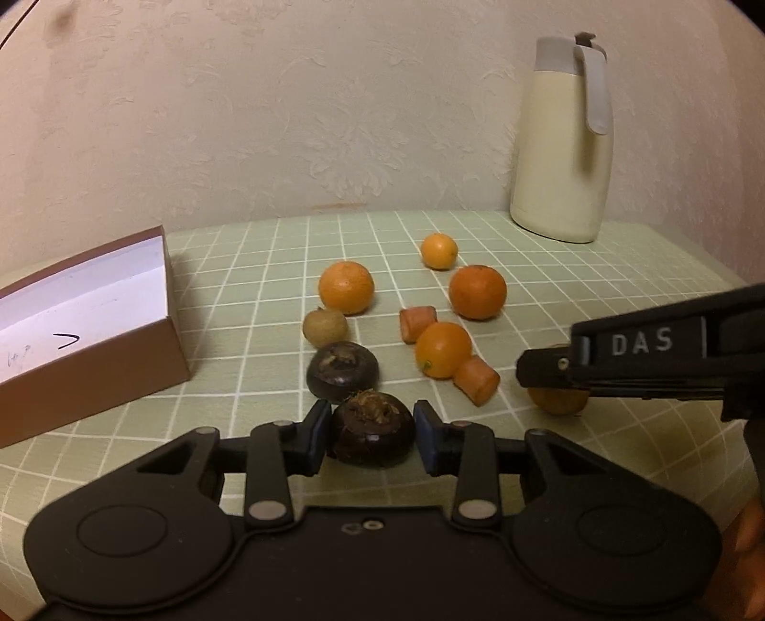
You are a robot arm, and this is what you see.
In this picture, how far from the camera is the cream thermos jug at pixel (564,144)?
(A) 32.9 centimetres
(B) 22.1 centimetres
(A) 32.9 centimetres
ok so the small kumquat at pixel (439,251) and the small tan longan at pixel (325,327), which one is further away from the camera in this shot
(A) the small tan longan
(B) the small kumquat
(B) the small kumquat
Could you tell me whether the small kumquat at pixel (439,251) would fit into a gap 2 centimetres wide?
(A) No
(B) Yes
(A) No
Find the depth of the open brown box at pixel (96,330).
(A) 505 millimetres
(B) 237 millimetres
(B) 237 millimetres
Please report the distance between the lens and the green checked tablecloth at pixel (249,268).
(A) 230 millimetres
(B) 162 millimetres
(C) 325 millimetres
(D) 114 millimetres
(C) 325 millimetres
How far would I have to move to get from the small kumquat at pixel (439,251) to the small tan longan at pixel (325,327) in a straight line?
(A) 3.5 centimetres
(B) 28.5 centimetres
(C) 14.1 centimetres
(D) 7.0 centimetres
(C) 14.1 centimetres
